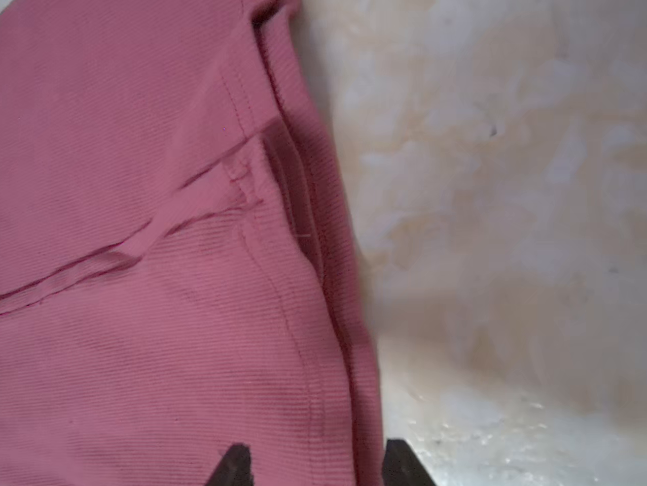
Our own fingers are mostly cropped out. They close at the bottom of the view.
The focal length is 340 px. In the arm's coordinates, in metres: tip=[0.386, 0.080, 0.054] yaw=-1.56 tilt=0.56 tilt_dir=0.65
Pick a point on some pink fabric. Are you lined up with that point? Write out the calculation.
Pink fabric: pixel (92, 305)
Going straight down, the gripper lands at: (341, 425)
Gap right in the picture ≈ -0.120 m
Gap up in the picture ≈ 0.035 m
Picture right, in the arm's axes = (cos(yaw), sin(yaw)) = (cos(-1.56), sin(-1.56)) = (0.011, -1.000)
Picture up, in the arm's axes = (-sin(yaw), cos(yaw)) = (1.000, 0.011)
Move = gap right × picture right + gap up × picture up = -0.120 × (0.011, -1.000) + 0.035 × (1.000, 0.011) = (0.034, 0.120) m
Goal = tip + move = (0.386, 0.080) + (0.034, 0.120) = (0.420, 0.200) m
Distance to move = √(0.034² + 0.120²) = 0.125 m
Lined up (within 0.02 m)? 0.125 ≥ 0.02, so no
